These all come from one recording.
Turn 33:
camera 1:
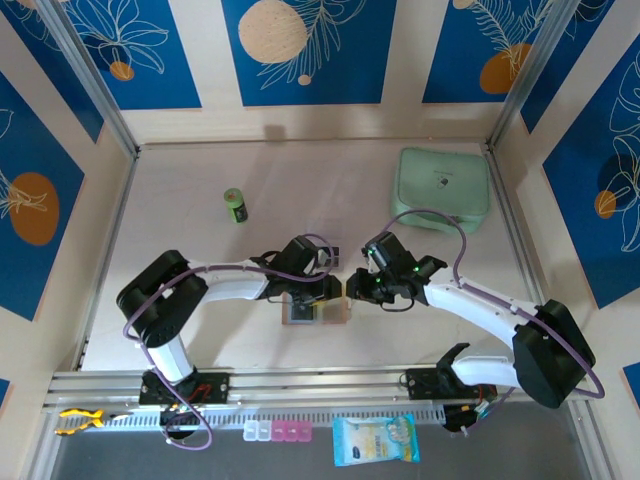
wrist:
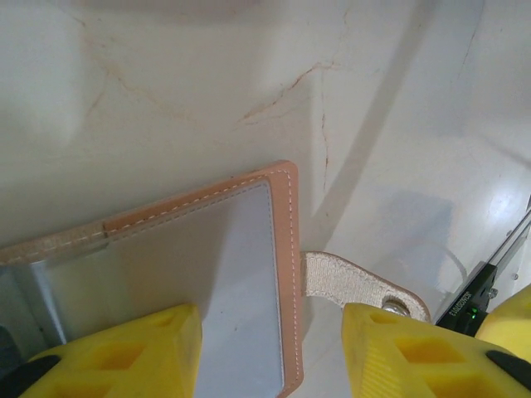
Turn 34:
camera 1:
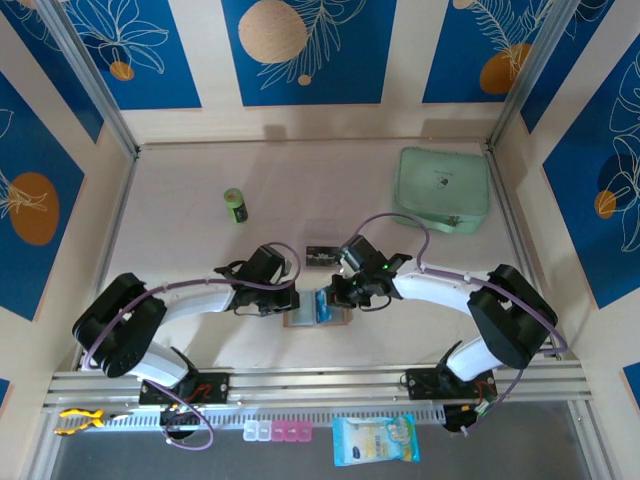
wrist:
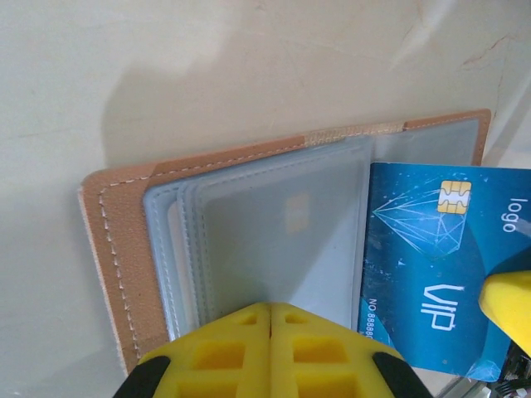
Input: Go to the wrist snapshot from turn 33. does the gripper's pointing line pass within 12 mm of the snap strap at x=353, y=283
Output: No
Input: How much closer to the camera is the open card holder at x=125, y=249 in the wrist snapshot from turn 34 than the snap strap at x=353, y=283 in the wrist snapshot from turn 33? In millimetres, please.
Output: 47 mm
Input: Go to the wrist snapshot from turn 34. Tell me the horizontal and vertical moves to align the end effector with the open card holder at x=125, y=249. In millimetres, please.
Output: 32 mm to the left / 31 mm up
